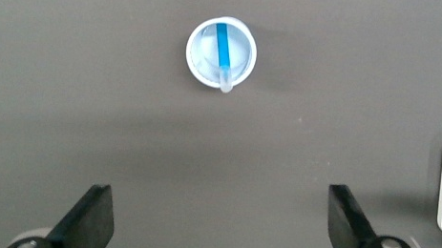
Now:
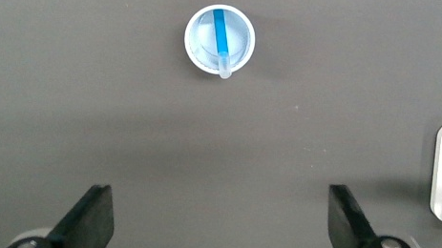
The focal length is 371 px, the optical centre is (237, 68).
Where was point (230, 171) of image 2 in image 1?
[233, 183]
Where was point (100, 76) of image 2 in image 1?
[105, 87]
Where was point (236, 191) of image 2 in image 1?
[239, 203]
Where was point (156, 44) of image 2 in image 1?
[159, 55]
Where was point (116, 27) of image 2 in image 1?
[121, 38]
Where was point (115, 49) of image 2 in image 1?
[120, 60]
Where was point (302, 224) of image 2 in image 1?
[305, 238]
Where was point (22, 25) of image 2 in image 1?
[29, 36]
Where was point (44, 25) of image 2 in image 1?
[50, 36]
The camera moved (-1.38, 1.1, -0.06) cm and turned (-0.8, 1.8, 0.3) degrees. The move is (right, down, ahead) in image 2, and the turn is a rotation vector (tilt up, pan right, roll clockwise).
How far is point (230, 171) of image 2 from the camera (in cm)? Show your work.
Match in image 1: (233, 183)
Lens distortion: small
With the camera's turn undone = (233, 183) rotated by (0.8, -1.8, -0.3) degrees = (222, 177)
Disparity in x = 222 - 230 = -8 px, too small to triangulate
Depth ~ 61.4 cm
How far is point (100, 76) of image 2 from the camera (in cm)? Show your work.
Match in image 1: (105, 87)
Lens distortion: small
With the camera's turn undone = (105, 87) rotated by (0.8, -1.8, -0.3) degrees = (92, 83)
Disparity in x = 92 - 100 = -8 px, too small to triangulate
Depth ~ 59.5 cm
